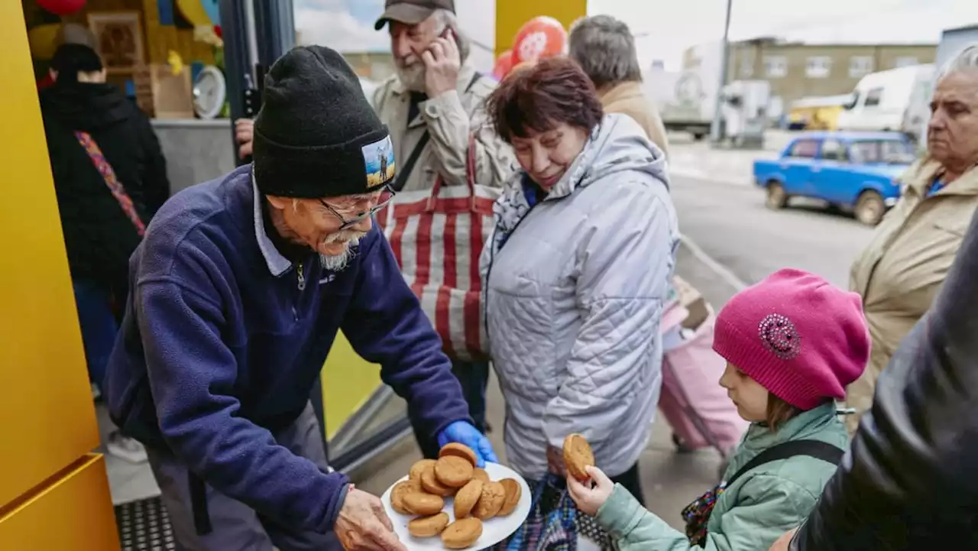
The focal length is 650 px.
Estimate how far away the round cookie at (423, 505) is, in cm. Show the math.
Edge pixels: (402, 503), (444, 503)
Real span ≈ 9.7 cm
Span in pixels = 444 - 402 = 42 px
Distance = focal length · real span / span in pixels = 650 · 9.7 / 42 = 150.1 cm
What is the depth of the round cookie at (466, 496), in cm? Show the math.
Edge pixels: (480, 479), (456, 519)
Real span ≈ 10.7 cm
Span in pixels = √((480 - 456)² + (519 - 479)²) = 47 px
Distance = focal length · real span / span in pixels = 650 · 10.7 / 47 = 148.0 cm
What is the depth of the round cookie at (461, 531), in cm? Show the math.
Edge pixels: (441, 533), (482, 532)
Real span ≈ 8.8 cm
Span in pixels = √((482 - 441)² + (533 - 532)²) = 41 px
Distance = focal length · real span / span in pixels = 650 · 8.8 / 41 = 139.5 cm
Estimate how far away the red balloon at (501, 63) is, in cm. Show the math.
Edge pixels: (512, 53), (492, 74)
Real span ≈ 18.9 cm
Span in pixels = √((512 - 492)² + (74 - 53)²) = 29 px
Distance = focal length · real span / span in pixels = 650 · 18.9 / 29 = 423.6 cm
